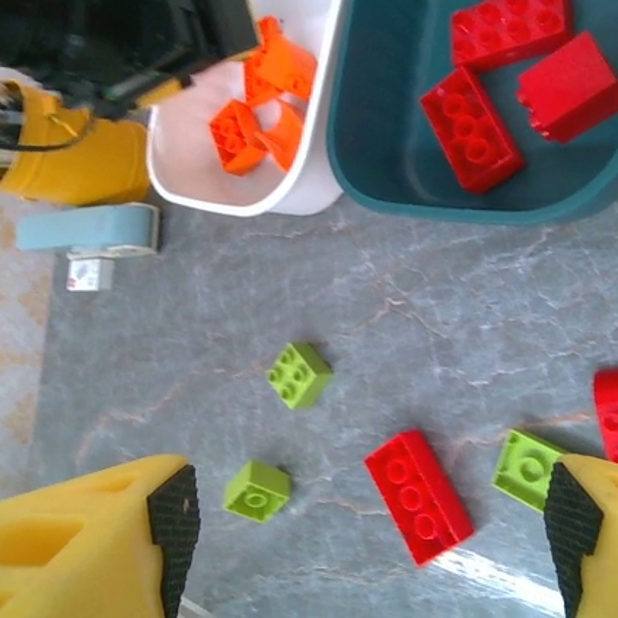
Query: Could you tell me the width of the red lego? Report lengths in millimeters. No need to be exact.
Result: Roughly 38mm.
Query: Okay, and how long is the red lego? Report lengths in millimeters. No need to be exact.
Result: Roughly 64mm.
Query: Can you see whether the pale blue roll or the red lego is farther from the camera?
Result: The pale blue roll.
